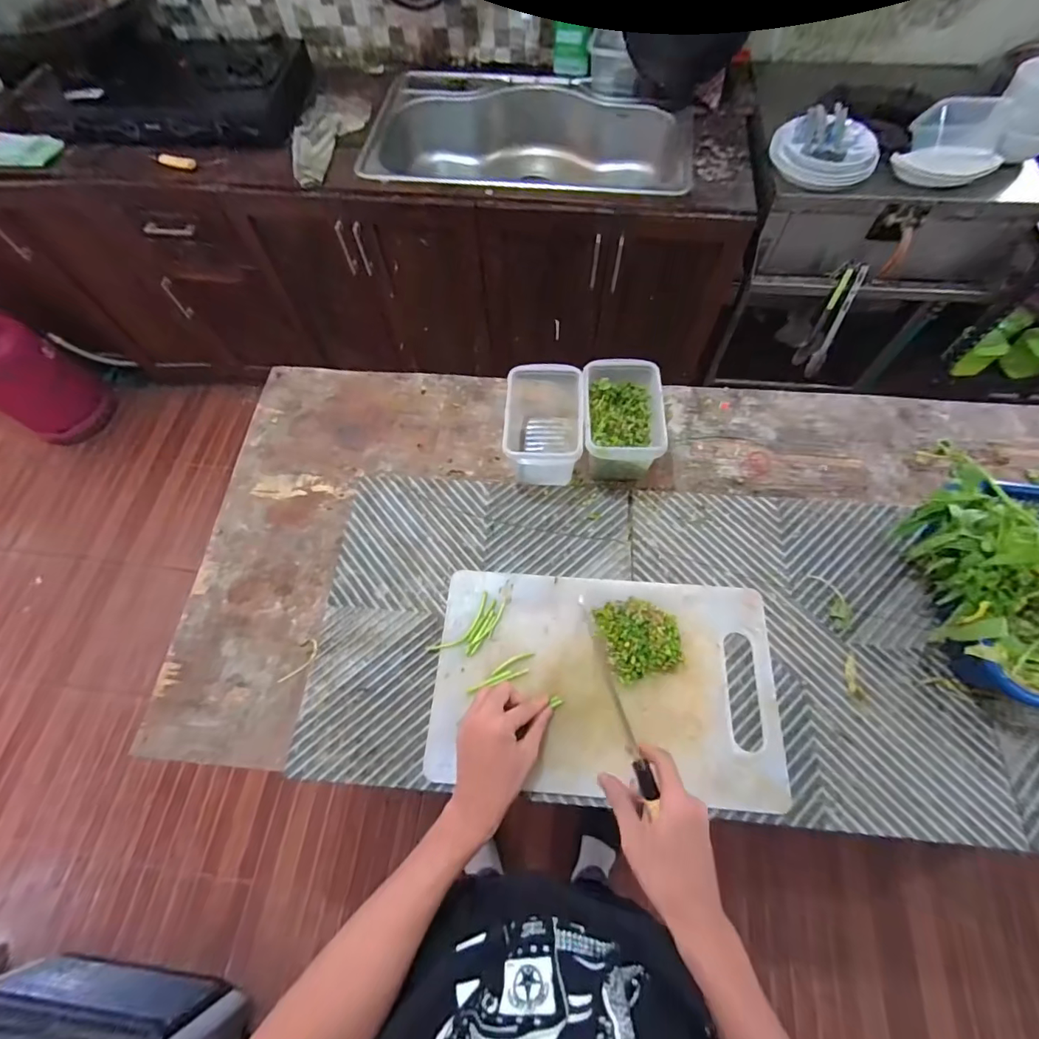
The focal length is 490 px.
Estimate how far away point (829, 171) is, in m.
1.06
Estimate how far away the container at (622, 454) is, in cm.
69.3
